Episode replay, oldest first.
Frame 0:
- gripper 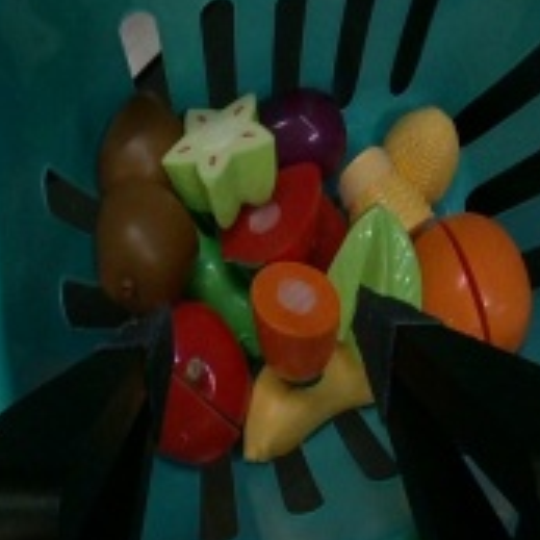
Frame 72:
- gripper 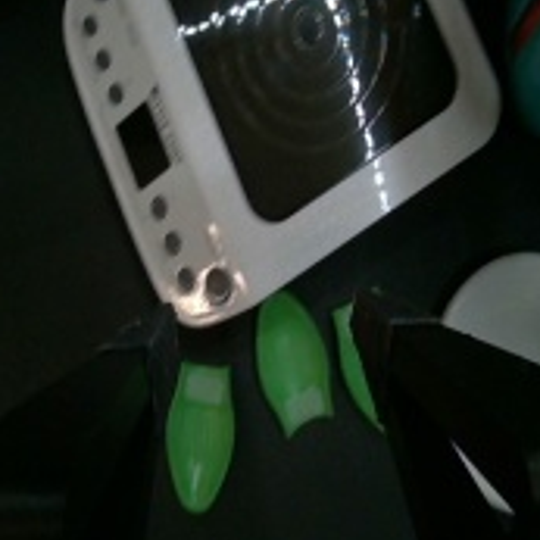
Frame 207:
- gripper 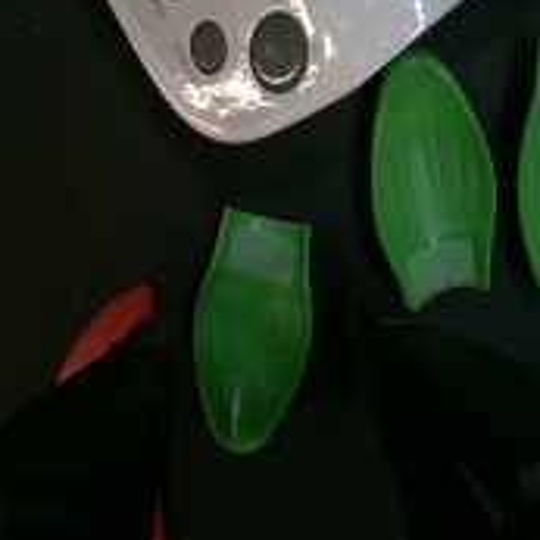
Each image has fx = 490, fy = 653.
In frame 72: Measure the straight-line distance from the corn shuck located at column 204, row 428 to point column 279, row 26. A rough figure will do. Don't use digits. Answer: One hundred fifty-six millimetres.
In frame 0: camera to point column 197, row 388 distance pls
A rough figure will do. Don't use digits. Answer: One hundred ninety-seven millimetres.
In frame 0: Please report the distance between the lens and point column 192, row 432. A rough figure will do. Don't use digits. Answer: One hundred ninety-seven millimetres.
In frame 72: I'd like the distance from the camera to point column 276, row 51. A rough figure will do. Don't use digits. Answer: Two hundred forty-eight millimetres.
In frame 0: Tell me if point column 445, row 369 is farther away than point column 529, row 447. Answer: Yep.
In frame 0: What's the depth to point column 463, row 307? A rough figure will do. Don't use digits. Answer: One hundred ninety-nine millimetres.
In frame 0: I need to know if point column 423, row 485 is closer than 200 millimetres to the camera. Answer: Yep.
